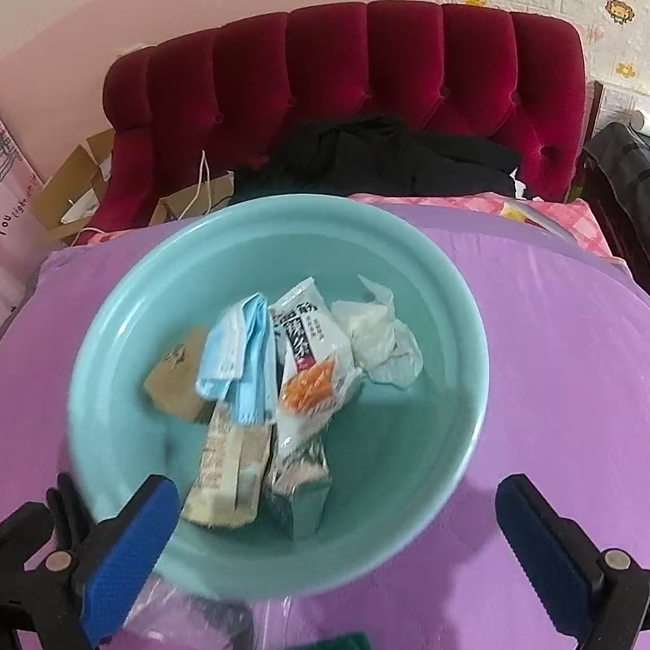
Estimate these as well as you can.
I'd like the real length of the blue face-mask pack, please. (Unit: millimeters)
around 80 mm
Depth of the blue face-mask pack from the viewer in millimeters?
around 231 mm
